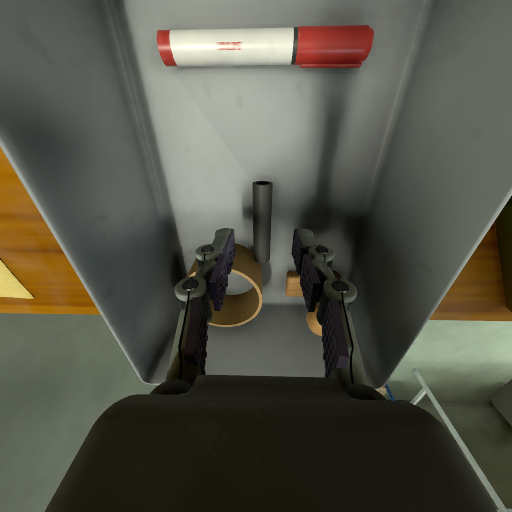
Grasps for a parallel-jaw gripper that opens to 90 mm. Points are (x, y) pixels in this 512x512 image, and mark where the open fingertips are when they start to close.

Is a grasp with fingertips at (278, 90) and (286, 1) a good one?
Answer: Yes

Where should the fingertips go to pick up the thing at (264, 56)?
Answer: [[261, 10], [279, 85]]

